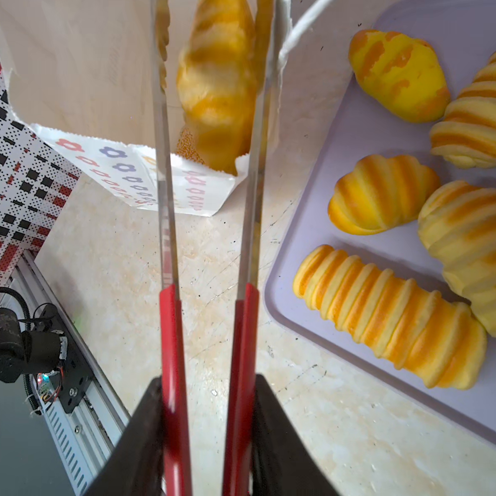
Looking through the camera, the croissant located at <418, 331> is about 20.8 cm away.
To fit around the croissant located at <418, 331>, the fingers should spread 6.1 cm.
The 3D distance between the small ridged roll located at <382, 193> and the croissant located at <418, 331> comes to 10.7 cm.
